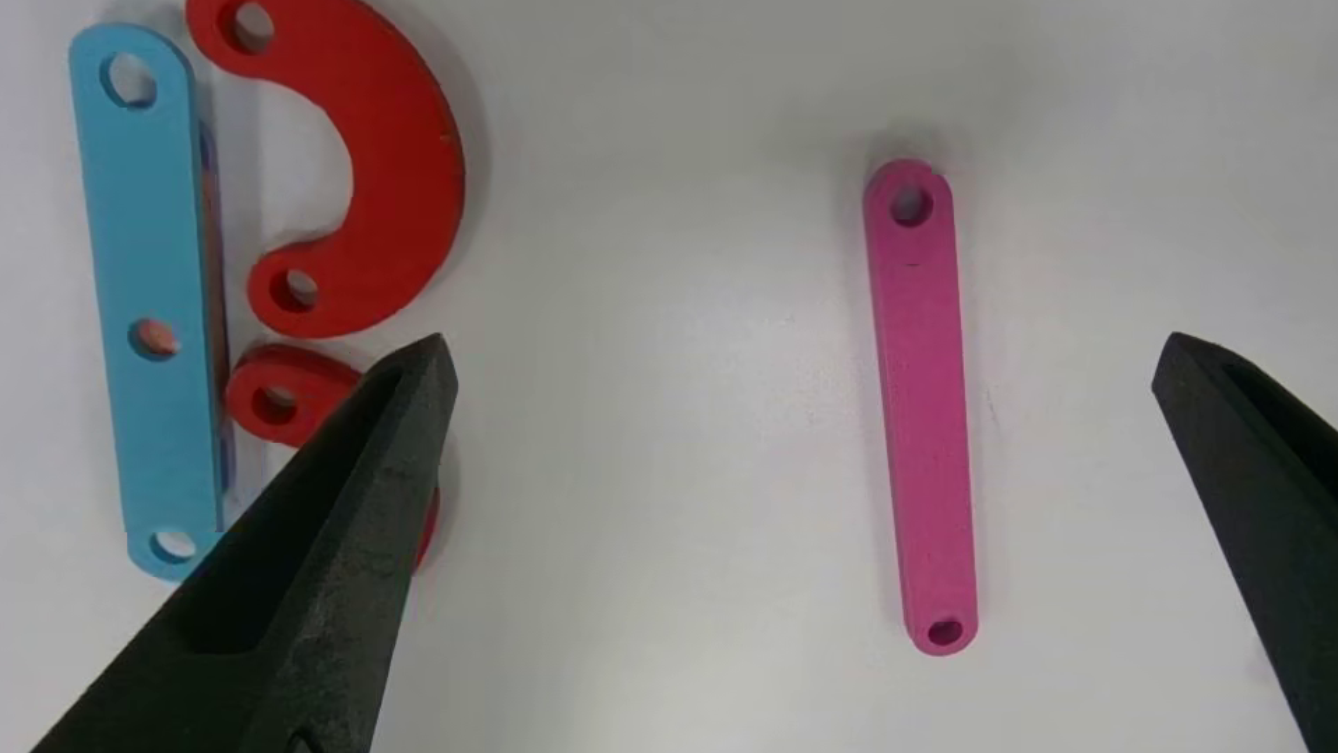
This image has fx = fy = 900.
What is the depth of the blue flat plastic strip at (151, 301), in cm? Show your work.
Real size ≈ 2.3 cm
Opposite edges: (98, 308), (213, 294)
Size in the image = sqrt((213 - 98)^2 + (308 - 294)^2) = 116 px
Distance from the camera = focal length * real size / size in the image = 900 * 2.3 / 116 = 17.8 cm
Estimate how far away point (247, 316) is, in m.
0.194
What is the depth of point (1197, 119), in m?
0.192
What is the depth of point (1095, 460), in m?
0.224
